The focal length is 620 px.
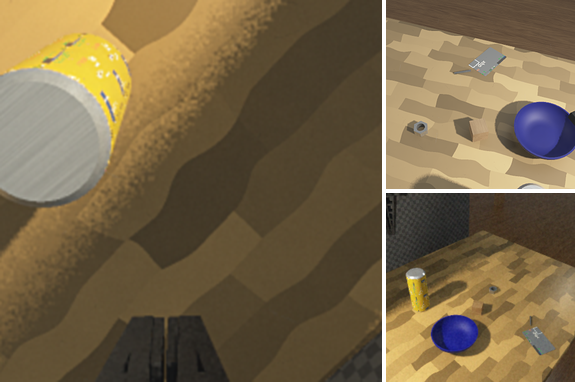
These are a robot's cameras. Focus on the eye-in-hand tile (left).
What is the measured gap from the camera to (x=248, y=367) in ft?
1.38

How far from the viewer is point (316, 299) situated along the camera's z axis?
0.41 m

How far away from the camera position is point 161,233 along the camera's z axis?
0.39 m

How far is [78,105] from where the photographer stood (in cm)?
22.2

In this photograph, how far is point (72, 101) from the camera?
222 millimetres

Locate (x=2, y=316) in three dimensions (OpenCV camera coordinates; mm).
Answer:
(-121, 80, 401)

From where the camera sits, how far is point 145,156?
369 millimetres

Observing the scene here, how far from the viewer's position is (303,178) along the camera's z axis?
376 millimetres

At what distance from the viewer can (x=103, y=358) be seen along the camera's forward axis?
414 millimetres

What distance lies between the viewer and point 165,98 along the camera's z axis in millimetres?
357
